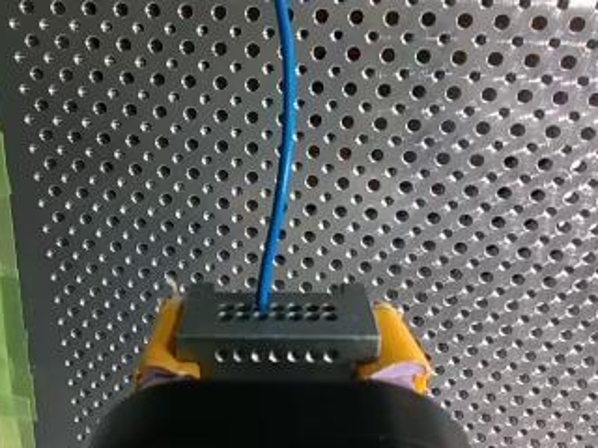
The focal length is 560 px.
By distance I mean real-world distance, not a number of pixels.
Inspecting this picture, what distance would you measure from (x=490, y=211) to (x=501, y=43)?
0.10m

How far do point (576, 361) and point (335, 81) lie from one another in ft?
0.85

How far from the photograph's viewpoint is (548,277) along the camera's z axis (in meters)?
0.39

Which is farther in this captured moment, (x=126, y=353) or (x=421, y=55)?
(x=126, y=353)

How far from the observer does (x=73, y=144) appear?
1.229ft

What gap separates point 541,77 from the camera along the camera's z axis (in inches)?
13.14

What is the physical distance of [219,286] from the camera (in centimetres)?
40.9

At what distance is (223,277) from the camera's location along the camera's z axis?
410 mm

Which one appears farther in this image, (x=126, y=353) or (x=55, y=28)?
(x=126, y=353)

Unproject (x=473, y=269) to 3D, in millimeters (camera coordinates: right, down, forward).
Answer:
(117, 31, 386)

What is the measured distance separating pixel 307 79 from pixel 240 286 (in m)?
0.16

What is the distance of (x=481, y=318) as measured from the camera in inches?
15.75

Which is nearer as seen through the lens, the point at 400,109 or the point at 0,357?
the point at 400,109

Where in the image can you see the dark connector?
[277, 327]

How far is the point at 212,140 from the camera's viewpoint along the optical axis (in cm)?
36.6

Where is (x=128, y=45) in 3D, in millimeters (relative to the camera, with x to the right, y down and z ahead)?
(-107, -111, 350)

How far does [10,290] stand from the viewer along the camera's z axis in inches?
16.86
